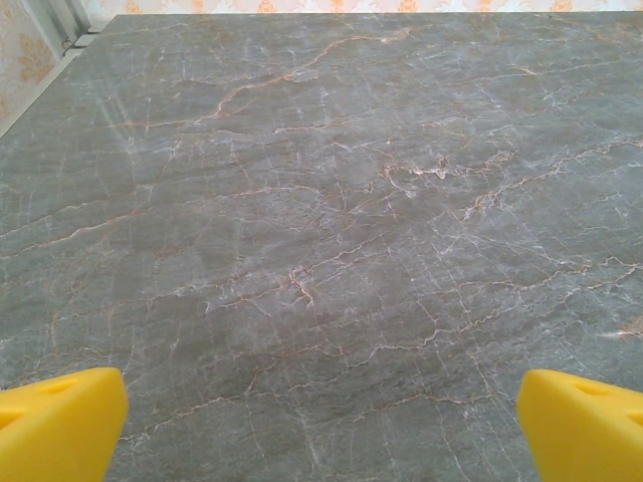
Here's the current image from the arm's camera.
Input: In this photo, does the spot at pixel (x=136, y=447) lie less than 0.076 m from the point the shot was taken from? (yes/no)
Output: no
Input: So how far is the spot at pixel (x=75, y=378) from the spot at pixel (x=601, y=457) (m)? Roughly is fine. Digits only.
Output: 0.10
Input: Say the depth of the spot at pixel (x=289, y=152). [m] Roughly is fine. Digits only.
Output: 0.25
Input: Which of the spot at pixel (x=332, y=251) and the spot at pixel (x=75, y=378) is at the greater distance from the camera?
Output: spot at pixel (x=332, y=251)
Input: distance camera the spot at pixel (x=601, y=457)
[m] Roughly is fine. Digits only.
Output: 0.07
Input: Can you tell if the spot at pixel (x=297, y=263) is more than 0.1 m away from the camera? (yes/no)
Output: yes
